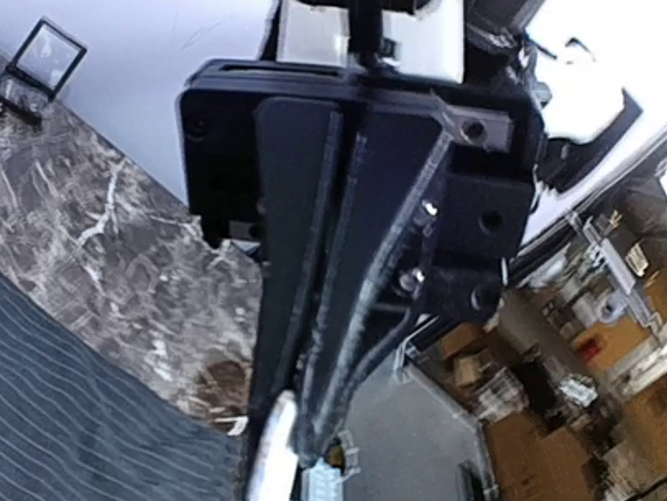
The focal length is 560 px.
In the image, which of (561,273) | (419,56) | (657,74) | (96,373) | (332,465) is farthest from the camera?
(561,273)

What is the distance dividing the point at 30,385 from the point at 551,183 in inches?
17.98

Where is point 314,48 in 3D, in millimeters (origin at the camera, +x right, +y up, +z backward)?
(-4, 59, -158)

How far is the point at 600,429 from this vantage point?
3572 millimetres

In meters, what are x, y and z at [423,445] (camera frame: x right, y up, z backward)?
(0.136, -0.282, -0.785)

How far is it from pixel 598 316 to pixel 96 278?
2.685 feet

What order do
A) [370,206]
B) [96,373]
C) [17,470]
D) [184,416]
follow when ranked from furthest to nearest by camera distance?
[184,416], [96,373], [17,470], [370,206]

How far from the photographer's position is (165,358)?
484 millimetres

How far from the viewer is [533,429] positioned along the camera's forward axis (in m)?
2.351

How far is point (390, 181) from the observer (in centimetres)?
12.2

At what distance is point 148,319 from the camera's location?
1.647ft

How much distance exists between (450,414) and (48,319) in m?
0.742

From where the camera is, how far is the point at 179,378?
483 millimetres

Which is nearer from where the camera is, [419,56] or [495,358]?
[419,56]

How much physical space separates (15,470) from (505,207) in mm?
317

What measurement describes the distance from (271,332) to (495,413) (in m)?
1.033

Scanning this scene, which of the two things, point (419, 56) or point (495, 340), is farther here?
point (495, 340)

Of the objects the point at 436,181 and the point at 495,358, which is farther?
the point at 495,358

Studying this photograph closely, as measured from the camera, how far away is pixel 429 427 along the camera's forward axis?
2.786 feet

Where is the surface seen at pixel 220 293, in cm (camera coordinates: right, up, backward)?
(-12.7, -4.9, -62.9)

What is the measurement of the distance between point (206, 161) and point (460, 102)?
74 mm

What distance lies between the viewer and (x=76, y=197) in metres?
0.524

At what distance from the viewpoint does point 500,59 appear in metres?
0.225
